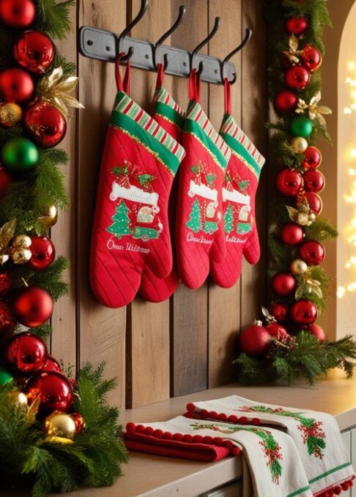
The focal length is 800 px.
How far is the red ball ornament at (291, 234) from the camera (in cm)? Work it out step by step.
Edges: (280, 234), (304, 234)
Physical size ≈ 7.1 cm
Size in pixels = 304 − 280 = 24 px
Depth = focal length × physical size / size in pixels = 800 × 7.1 / 24 = 236.7 cm
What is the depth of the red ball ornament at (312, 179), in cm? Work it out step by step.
Edges: (315, 169), (315, 193)
Physical size ≈ 7.2 cm
Size in pixels = 193 − 169 = 24 px
Depth = focal length × physical size / size in pixels = 800 × 7.2 / 24 = 240.0 cm
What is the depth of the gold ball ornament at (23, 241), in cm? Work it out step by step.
Edges: (12, 241), (31, 241)
Physical size ≈ 3.4 cm
Size in pixels = 31 − 12 = 19 px
Depth = focal length × physical size / size in pixels = 800 × 3.4 / 19 = 143.2 cm
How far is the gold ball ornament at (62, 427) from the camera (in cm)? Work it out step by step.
Edges: (43, 427), (76, 427)
Physical size ≈ 5.3 cm
Size in pixels = 76 − 43 = 33 px
Depth = focal length × physical size / size in pixels = 800 × 5.3 / 33 = 128.5 cm
